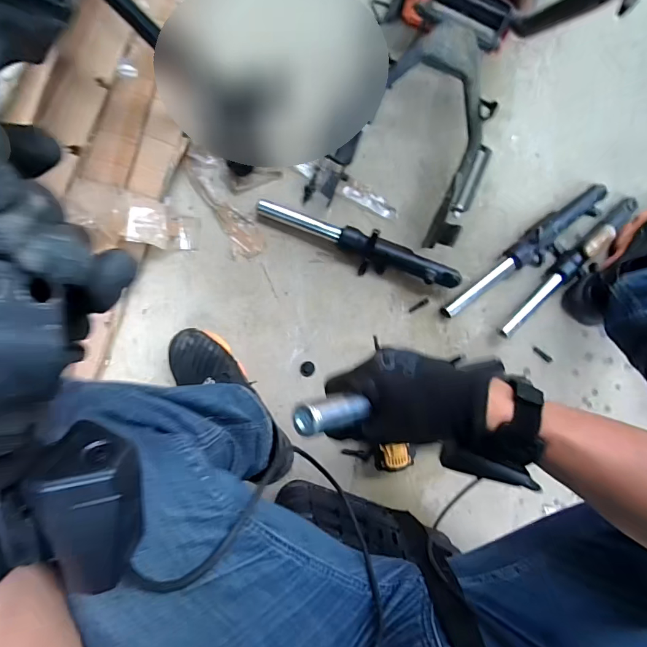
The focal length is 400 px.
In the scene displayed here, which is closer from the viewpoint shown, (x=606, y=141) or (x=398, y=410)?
(x=398, y=410)

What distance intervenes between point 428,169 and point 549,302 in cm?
32.2

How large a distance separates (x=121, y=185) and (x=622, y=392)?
92.3cm

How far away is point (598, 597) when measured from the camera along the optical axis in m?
0.35

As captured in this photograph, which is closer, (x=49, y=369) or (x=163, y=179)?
(x=49, y=369)

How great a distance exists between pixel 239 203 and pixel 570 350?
0.64 meters

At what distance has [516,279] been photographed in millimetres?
710

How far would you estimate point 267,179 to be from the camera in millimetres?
676

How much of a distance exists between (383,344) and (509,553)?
34.9 cm

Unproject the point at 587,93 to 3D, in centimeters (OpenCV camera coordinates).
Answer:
(50.1, -43.7, 76.1)

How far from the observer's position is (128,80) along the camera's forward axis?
608 millimetres

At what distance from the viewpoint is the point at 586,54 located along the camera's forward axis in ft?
2.46

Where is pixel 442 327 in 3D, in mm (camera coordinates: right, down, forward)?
(207, 7, 698)

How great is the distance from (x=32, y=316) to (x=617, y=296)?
740mm

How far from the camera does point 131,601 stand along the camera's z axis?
0.20m

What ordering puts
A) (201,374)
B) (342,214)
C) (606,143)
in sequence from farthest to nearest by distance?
(606,143) > (342,214) > (201,374)

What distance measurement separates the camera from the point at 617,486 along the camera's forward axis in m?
0.28

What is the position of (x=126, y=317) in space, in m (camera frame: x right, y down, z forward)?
(-0.318, -0.009, 0.645)

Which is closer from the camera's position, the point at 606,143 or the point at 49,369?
the point at 49,369

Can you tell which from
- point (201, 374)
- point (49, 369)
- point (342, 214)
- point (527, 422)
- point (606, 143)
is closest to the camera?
point (49, 369)

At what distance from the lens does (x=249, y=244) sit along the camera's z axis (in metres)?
0.68

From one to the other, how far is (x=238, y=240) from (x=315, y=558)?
1.626ft

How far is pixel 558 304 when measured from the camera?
0.72m
